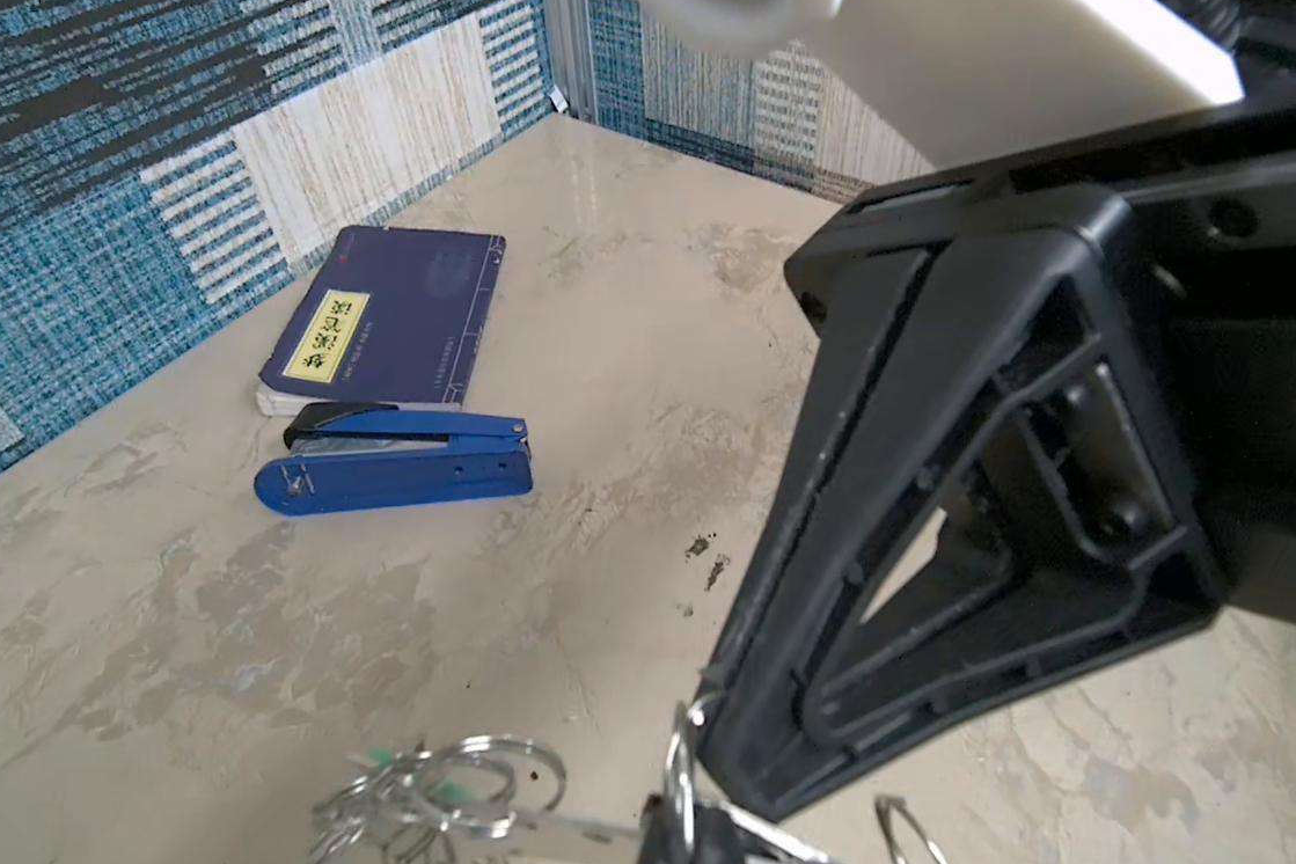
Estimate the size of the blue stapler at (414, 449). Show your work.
Physical span: about 14.3 cm
Opposite edges: (269, 463), (526, 439)
Span in pixels = sqrt((526 - 269)^2 + (463 - 439)^2) = 258 px
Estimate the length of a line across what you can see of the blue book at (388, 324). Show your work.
Physical span: about 13.1 cm
Opposite edges: (291, 318), (481, 330)
Span in pixels = sqrt((481 - 291)^2 + (330 - 318)^2) = 190 px
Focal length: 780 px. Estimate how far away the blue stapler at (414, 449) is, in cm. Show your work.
Depth = focal length * physical span / span in pixels = 780 * 14.3 / 258 = 43.2 cm
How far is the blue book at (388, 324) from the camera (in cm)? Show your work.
Depth = focal length * physical span / span in pixels = 780 * 13.1 / 190 = 53.8 cm
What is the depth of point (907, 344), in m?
0.113
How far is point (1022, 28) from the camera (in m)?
0.104
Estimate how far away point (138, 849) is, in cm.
33.6
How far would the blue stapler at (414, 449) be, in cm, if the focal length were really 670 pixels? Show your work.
Depth = focal length * physical span / span in pixels = 670 * 14.3 / 258 = 37.1 cm
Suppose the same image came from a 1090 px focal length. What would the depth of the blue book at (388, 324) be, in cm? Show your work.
Depth = focal length * physical span / span in pixels = 1090 * 13.1 / 190 = 75.2 cm
